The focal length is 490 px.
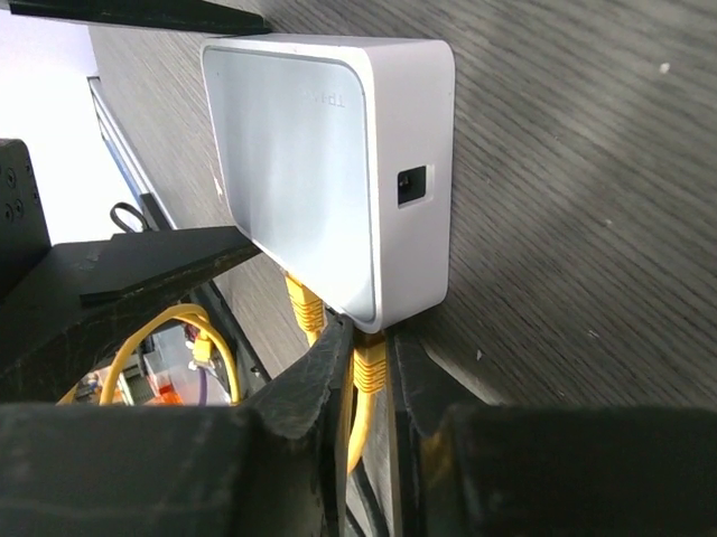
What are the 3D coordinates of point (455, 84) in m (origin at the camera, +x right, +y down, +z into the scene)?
(0.021, -0.040, 0.104)

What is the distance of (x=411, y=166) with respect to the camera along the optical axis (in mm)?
105

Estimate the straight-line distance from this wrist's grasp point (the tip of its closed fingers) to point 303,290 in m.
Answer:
0.036

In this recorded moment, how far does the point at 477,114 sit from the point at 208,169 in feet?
0.699

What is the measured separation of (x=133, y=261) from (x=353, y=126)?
4.10 inches

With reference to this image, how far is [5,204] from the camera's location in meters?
0.151

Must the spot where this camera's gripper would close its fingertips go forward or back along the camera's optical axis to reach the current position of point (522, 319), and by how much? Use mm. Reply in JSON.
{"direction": "back", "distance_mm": 41}

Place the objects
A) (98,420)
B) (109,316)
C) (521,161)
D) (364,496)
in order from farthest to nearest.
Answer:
1. (364,496)
2. (109,316)
3. (521,161)
4. (98,420)

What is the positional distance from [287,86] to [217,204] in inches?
7.03

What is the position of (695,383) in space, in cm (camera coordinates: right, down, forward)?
(5.7, 1.9, 7.9)

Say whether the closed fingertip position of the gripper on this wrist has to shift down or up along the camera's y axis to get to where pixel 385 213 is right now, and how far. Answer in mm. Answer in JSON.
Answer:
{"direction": "up", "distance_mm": 30}

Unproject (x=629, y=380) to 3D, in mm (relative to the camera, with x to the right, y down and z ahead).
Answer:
(52, 22, 90)

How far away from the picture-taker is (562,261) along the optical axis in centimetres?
9.4

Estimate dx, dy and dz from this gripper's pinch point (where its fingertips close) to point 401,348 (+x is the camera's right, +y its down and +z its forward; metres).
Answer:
(0.006, 0.001, -0.039)

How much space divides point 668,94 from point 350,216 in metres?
0.067

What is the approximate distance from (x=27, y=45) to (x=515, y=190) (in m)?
0.603

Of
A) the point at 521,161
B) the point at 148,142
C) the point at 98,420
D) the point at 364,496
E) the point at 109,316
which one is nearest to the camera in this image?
the point at 98,420

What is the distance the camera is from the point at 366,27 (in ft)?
0.402

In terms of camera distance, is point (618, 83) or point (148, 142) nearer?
point (618, 83)

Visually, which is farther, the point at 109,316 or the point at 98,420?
the point at 109,316

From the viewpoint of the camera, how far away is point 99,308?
5.53 inches

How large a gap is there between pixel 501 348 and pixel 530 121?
0.180ft

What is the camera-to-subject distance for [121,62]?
38.7cm

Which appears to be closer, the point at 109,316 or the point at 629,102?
the point at 629,102

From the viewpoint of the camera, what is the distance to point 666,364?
0.270 feet

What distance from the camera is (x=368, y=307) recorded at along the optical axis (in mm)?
122

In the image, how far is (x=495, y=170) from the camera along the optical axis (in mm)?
101
